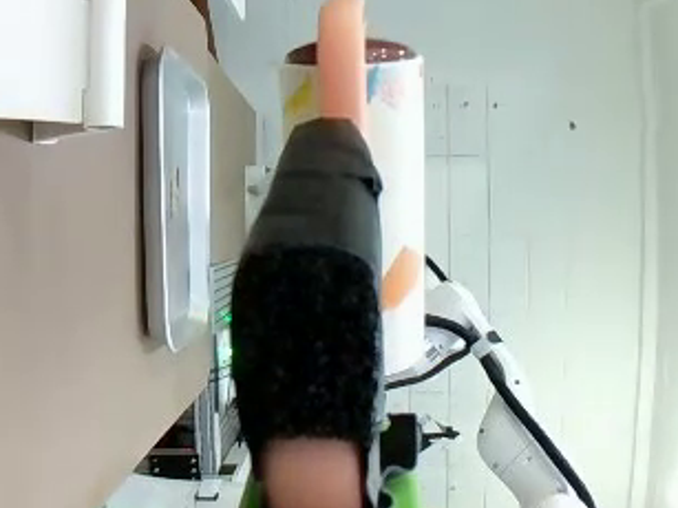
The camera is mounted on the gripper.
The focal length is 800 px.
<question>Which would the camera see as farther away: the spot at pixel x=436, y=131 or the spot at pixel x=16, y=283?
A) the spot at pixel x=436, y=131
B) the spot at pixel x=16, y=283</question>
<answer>A</answer>
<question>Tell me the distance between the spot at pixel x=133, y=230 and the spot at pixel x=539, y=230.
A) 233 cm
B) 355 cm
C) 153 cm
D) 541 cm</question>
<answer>B</answer>
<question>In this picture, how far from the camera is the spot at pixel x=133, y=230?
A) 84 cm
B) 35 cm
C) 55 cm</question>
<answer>A</answer>
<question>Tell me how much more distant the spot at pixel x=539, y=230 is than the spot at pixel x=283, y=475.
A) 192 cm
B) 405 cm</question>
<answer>B</answer>
